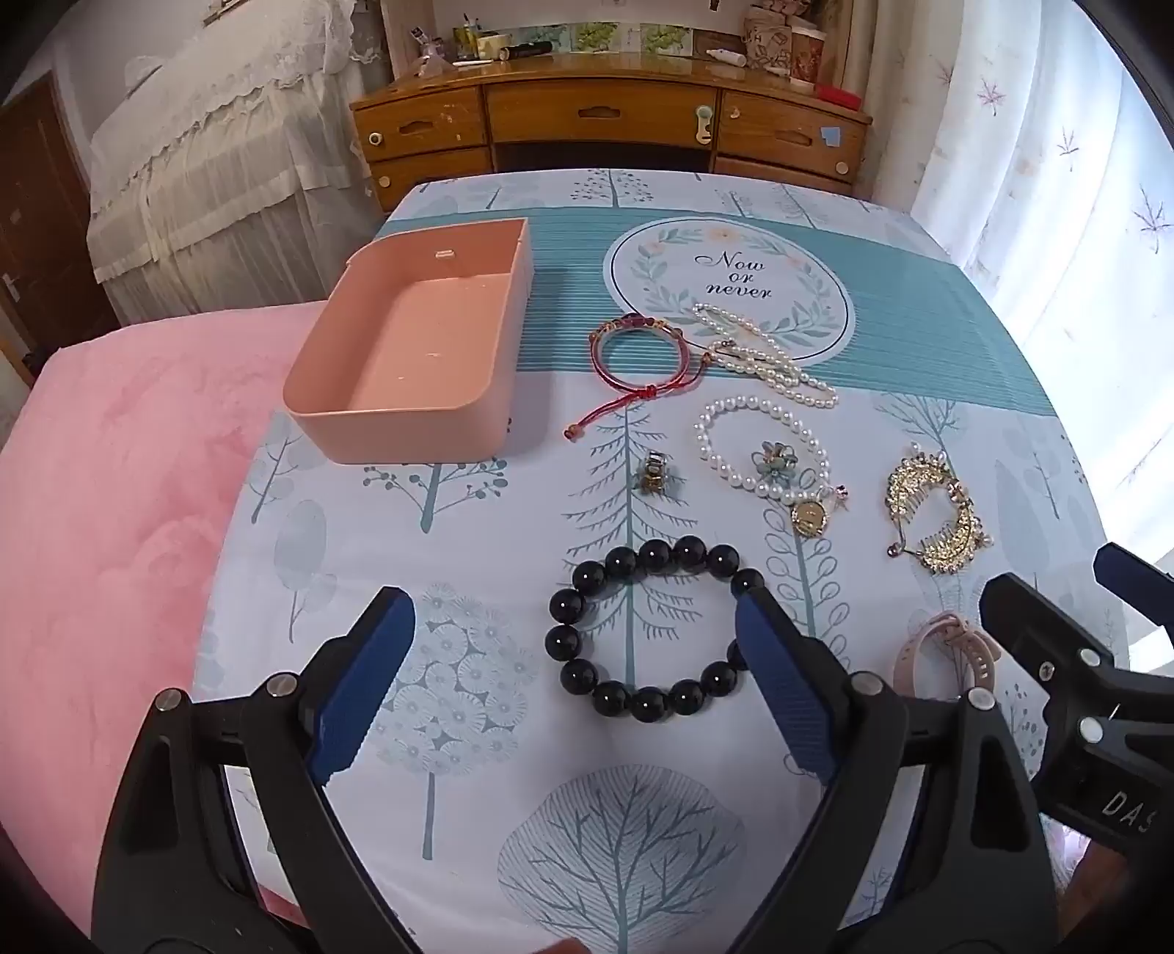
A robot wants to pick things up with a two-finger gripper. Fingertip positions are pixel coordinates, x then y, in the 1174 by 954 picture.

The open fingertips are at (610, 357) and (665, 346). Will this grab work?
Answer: No

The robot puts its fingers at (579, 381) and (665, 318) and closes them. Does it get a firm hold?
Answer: Yes

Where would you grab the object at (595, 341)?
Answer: [[577, 374], [700, 343]]

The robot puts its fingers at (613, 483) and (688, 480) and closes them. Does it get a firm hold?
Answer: Yes

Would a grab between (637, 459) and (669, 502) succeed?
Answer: Yes

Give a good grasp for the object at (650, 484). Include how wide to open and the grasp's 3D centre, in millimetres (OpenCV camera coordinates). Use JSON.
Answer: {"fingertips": [[619, 487], [685, 472]], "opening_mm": 35, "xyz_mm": [38, 9, 221]}

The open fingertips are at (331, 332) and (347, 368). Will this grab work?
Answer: No

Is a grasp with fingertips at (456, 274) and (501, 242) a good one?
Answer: Yes

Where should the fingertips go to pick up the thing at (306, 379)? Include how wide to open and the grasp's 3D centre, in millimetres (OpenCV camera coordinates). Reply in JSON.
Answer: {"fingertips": [[486, 352], [538, 350]], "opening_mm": 31, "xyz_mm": [-37, -65, 257]}

